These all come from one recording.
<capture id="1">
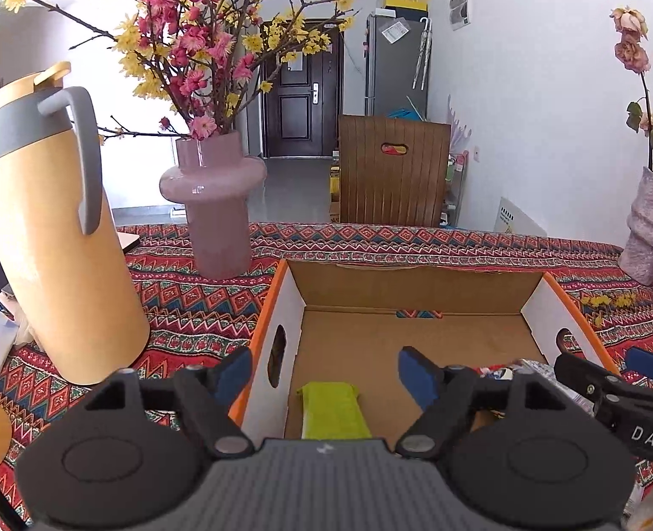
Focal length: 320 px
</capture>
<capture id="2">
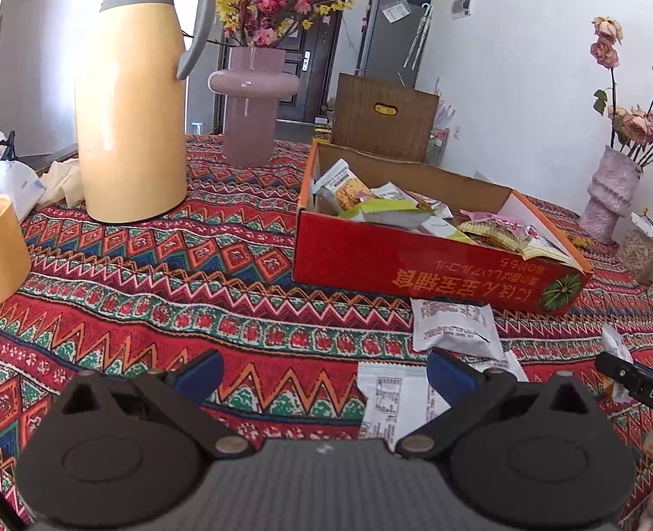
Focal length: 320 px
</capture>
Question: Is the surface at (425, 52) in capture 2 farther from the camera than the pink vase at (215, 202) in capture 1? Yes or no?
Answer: Yes

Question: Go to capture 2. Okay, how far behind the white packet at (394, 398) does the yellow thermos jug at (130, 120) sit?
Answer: 7.1 cm

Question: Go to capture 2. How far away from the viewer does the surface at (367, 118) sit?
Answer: 112.2 cm

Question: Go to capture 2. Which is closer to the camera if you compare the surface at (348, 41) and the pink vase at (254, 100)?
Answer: The pink vase at (254, 100)

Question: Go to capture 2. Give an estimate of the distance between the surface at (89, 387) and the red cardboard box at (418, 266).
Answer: 24.3 cm

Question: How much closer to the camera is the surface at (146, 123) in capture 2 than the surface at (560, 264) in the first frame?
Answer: 22.3 cm

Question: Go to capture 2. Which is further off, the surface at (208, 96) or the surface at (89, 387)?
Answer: The surface at (208, 96)

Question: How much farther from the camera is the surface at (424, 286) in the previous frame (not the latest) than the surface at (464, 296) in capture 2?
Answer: 7.2 cm

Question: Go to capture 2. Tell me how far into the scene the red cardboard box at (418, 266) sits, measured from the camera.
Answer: 26.0 cm

